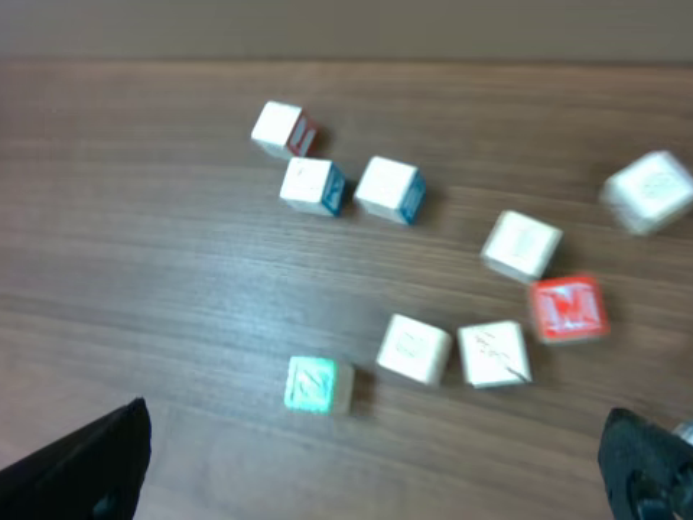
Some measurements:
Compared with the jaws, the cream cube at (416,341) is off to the right.
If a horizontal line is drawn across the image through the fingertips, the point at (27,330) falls above it.
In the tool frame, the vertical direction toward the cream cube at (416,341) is down.
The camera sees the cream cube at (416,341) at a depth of 264 millimetres.
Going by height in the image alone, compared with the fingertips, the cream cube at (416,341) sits higher.
